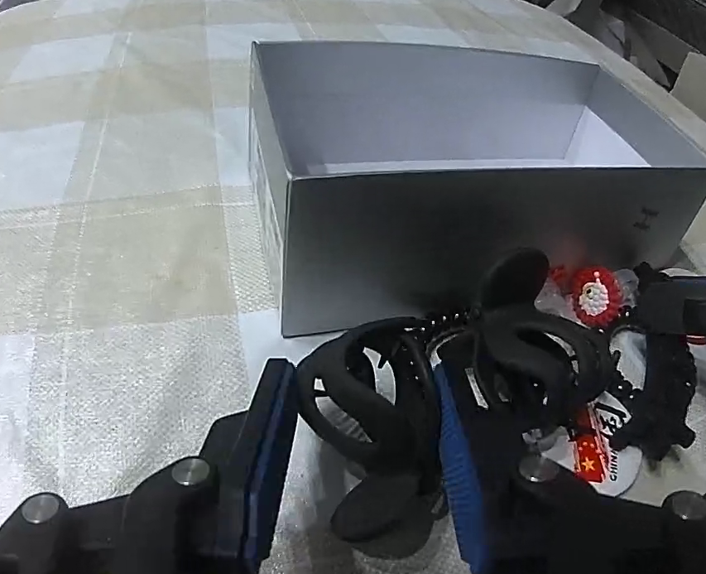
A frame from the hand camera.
Find the difference in distance from the camera, the checked desk cloth near (31, 263) versus the flag tag near (598, 463).
a) 0.9 centimeters
b) 3.3 centimeters
c) 1.7 centimeters
b) 3.3 centimeters

What distance is point (597, 422) from the camera at?
a) 6.6 centimeters
b) 10.0 centimeters
c) 15.2 centimeters
d) 4.3 centimeters
c) 15.2 centimeters

What's the range from the camera to point (661, 41)?
a) 154.3 centimeters
b) 372.3 centimeters
c) 239.7 centimeters
a) 154.3 centimeters

How far does point (549, 200) lie from the point of view of this shot?
a) 8.3 centimeters
b) 15.5 centimeters
b) 15.5 centimeters

Out of the black plastic hair clip near (363, 404) and point (187, 70), which is closer in?
a) the black plastic hair clip near (363, 404)
b) point (187, 70)
a) the black plastic hair clip near (363, 404)

Does point (128, 518) lie farther from the camera than point (371, 47)?
a) Yes
b) No
b) No

How far is the checked desk cloth near (31, 263) away from the black plastic hair clip near (363, 404)?
a) 15.2 centimeters
b) 5.7 centimeters
c) 9.3 centimeters
a) 15.2 centimeters

